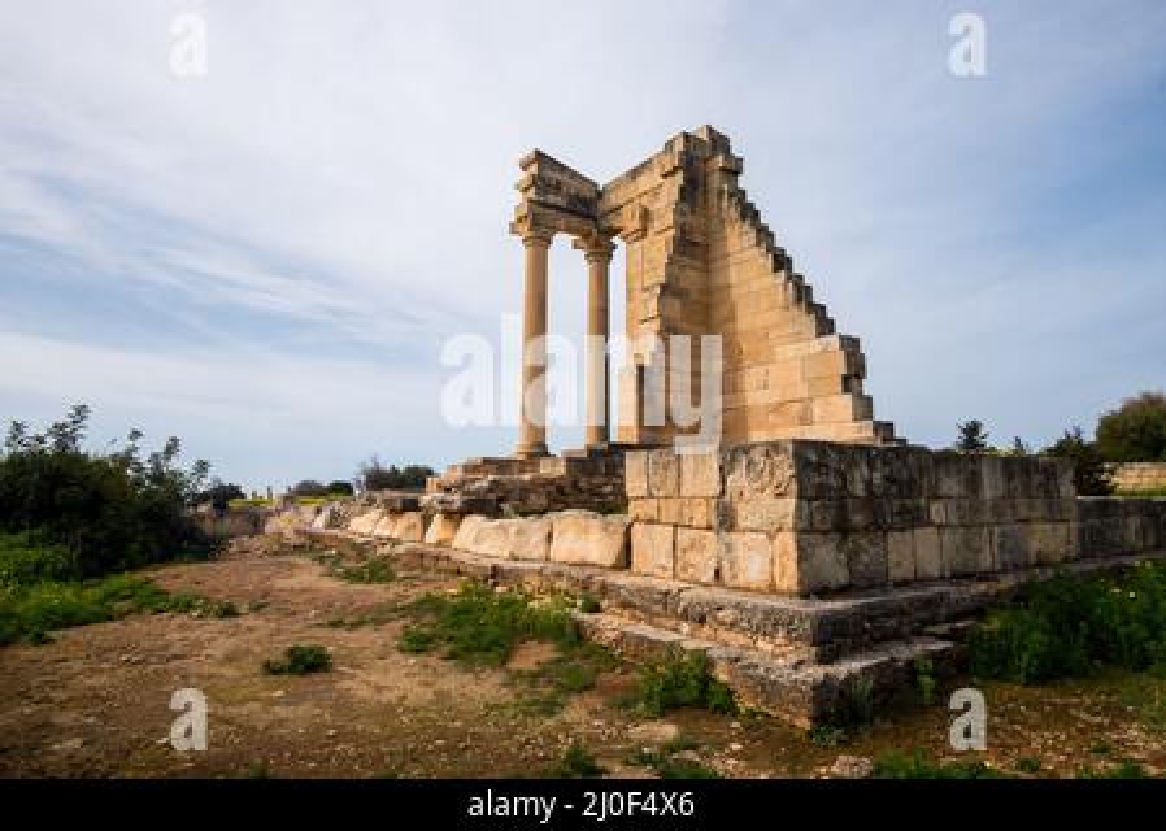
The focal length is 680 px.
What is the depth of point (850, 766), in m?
3.28
